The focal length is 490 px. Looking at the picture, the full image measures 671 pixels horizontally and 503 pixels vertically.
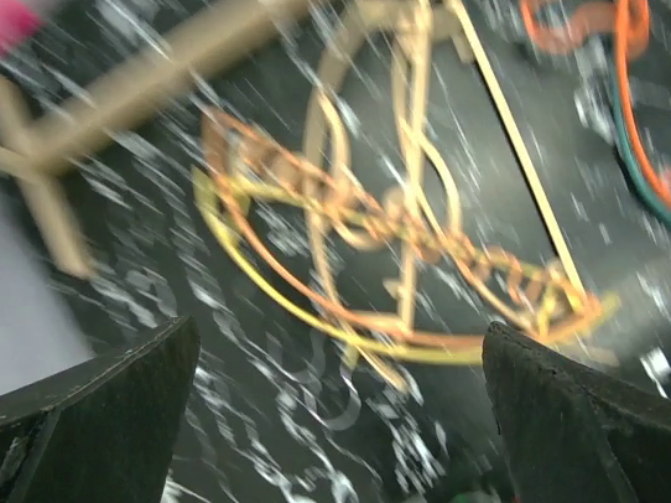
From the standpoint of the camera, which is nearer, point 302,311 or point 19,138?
point 302,311

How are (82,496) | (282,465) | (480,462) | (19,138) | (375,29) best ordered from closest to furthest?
(82,496) → (480,462) → (282,465) → (375,29) → (19,138)

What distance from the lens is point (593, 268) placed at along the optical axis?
1.481 feet

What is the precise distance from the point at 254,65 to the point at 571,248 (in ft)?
1.24

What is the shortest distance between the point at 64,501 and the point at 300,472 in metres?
0.44

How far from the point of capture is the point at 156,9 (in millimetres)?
562

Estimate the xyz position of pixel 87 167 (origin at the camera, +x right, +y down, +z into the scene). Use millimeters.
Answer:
(-282, -95, 555)

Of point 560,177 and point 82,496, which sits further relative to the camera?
point 560,177

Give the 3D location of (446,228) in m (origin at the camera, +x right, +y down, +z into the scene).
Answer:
(0.109, -0.022, 0.477)

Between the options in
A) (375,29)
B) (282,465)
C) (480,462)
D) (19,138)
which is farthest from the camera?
(19,138)

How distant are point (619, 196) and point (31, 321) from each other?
0.62m

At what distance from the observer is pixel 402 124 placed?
489 mm

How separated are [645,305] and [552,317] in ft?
0.28

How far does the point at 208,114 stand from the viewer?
0.54 m

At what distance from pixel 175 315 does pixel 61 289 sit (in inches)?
5.59

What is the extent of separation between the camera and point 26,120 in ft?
1.89

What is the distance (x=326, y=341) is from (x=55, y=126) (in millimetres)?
401

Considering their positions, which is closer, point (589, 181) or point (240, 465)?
point (589, 181)

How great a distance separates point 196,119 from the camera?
0.54 metres

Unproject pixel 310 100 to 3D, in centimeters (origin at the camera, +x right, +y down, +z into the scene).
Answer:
(-2.6, -15.8, 51.8)

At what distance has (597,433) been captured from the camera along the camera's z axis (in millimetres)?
78

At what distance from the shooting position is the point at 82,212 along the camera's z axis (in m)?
0.55

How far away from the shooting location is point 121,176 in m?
0.55
